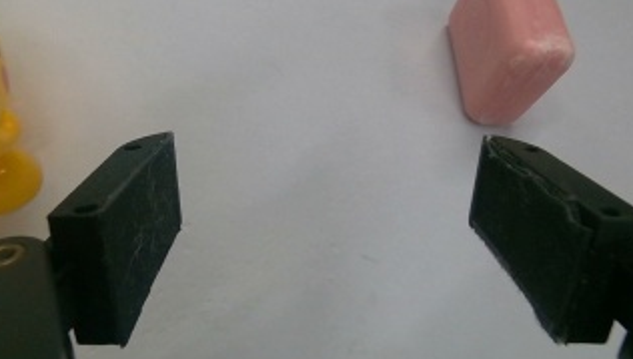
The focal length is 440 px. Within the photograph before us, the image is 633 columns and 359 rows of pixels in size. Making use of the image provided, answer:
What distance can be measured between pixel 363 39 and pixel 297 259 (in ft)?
0.436

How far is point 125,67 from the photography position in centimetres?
20.9

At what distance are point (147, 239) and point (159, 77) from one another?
0.467 ft

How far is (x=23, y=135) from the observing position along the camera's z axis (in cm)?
18.4

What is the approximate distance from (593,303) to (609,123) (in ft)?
0.675

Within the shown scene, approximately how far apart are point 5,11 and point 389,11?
0.208 metres

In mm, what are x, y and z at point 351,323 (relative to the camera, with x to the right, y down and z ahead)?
(13, 56, 170)

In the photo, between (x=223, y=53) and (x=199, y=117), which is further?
(x=223, y=53)

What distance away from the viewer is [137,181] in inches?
3.31

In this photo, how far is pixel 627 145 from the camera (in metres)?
0.237

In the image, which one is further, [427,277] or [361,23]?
[361,23]

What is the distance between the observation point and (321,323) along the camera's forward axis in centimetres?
16.8

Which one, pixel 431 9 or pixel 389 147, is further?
pixel 431 9

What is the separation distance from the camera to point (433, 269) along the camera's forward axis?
186 millimetres

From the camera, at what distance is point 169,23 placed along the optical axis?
22.6 cm

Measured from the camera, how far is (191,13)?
0.232 meters

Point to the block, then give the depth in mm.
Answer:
(509, 31), 192 mm

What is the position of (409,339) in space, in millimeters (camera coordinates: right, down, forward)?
(36, 62, 171)
